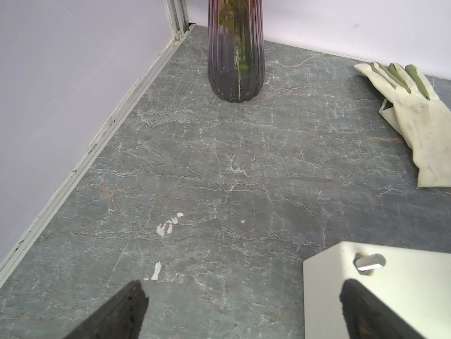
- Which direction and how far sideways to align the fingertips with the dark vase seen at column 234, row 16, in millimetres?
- 5 millimeters to the left
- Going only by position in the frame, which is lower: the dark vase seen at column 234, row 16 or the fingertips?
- the fingertips
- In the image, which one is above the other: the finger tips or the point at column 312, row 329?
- the finger tips
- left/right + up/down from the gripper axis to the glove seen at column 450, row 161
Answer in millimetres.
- 324 millimeters to the right, 29 millimeters down
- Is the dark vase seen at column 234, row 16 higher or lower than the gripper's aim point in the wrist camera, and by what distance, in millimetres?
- 147 millimeters up
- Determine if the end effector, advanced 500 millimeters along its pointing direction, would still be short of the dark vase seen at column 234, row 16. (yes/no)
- no
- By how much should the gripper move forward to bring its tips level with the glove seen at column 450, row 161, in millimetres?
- approx. 223 millimeters
